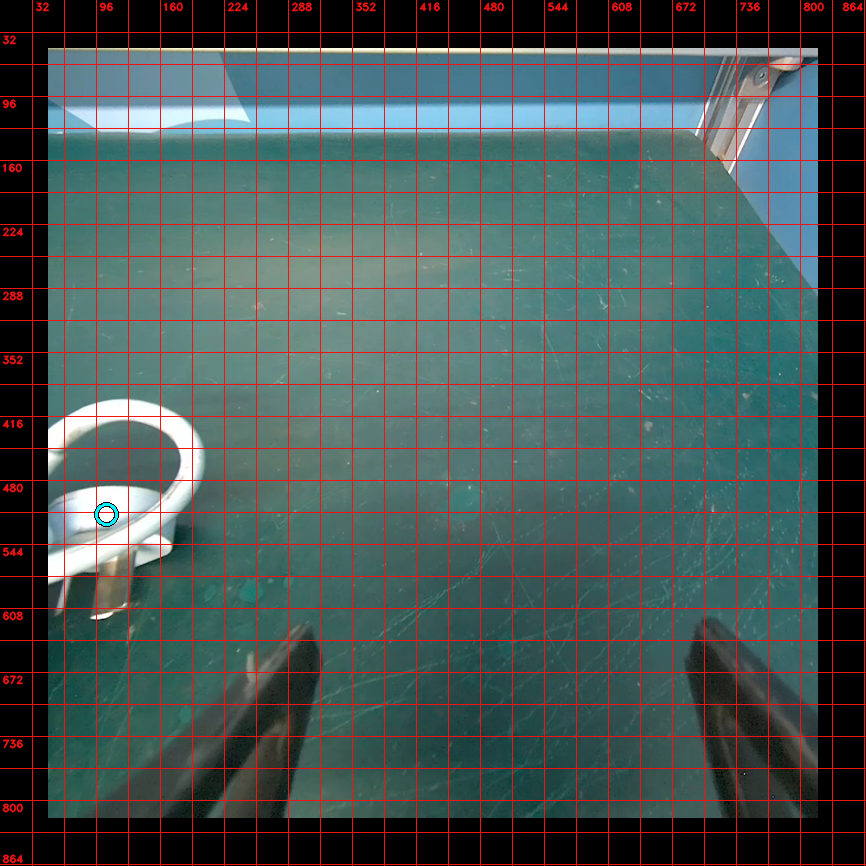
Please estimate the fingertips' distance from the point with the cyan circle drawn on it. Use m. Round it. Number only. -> 0.15
